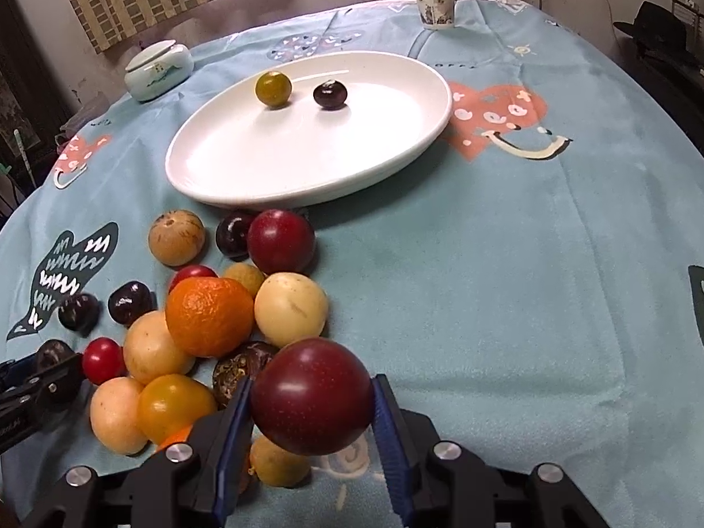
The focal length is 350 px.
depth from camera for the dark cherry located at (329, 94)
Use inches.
11.6 in.
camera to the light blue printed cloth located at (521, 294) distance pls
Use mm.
169 mm.
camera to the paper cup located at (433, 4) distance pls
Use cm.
38.2 cm.
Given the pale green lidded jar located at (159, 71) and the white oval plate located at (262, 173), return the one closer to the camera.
The white oval plate.
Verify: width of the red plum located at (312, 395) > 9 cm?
No.
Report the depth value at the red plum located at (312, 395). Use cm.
10.2 cm.
